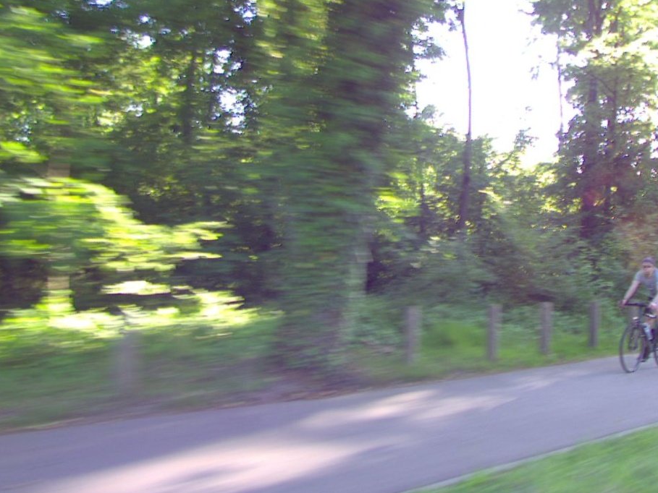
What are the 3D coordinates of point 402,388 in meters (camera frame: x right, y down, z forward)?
(0.85, 1.58, 8.24)

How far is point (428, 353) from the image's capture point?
10.2 metres

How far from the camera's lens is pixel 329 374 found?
316 inches

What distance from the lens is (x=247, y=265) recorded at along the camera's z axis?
566 inches

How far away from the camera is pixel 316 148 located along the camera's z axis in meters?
7.99

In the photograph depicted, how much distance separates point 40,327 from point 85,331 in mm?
484

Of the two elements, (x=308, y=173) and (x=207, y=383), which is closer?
(x=207, y=383)

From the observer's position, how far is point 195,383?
7.36 meters

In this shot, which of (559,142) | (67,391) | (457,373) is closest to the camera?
(67,391)

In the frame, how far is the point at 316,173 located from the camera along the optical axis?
26.2 ft

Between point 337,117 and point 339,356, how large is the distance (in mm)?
2568

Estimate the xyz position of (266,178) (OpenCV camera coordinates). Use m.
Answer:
(-0.84, -0.88, 9.65)

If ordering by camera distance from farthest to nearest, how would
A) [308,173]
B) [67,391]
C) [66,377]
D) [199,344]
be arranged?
1. [199,344]
2. [308,173]
3. [66,377]
4. [67,391]

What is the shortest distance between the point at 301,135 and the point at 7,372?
396 centimetres

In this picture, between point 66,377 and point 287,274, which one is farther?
point 287,274

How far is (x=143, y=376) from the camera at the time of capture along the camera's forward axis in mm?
7527

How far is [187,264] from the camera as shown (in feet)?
45.3

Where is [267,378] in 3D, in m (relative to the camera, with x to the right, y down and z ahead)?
(-0.67, 1.37, 7.71)

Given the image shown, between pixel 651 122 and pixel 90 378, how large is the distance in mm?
30678

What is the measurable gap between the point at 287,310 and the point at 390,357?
180 cm

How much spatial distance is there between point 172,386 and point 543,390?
14.3ft

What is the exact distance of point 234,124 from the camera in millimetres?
17396

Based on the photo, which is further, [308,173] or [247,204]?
[247,204]
